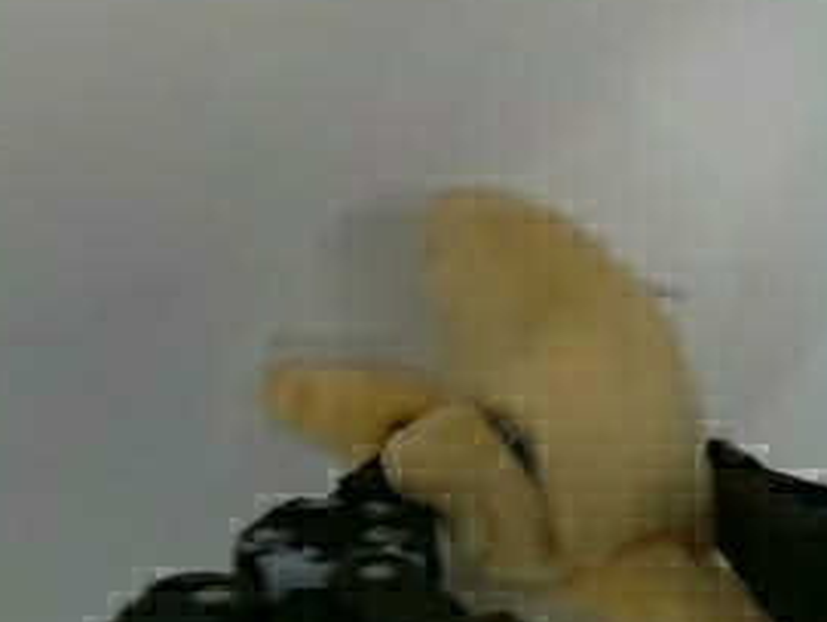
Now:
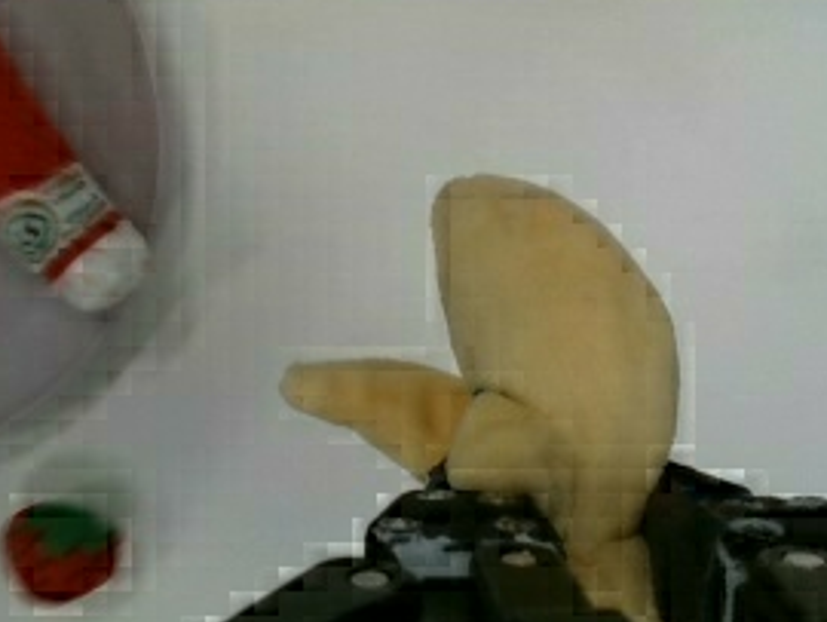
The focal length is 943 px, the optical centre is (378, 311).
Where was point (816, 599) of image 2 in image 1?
on the gripper
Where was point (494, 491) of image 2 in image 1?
on the gripper
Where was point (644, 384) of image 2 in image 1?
moved
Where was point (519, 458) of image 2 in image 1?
moved
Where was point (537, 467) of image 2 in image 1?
moved
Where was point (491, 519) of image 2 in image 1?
on the gripper
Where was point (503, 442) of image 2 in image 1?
moved
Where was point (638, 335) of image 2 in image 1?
moved
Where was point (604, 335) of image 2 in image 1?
moved
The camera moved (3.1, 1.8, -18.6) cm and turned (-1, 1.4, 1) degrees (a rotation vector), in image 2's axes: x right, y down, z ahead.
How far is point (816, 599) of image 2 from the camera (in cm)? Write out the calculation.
In image 1: it moves with the camera, so can't triangulate
Estimated depth ≈ 10.7 cm
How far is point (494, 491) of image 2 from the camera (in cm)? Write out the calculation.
In image 1: it moves with the camera, so can't triangulate
Estimated depth ≈ 14.1 cm
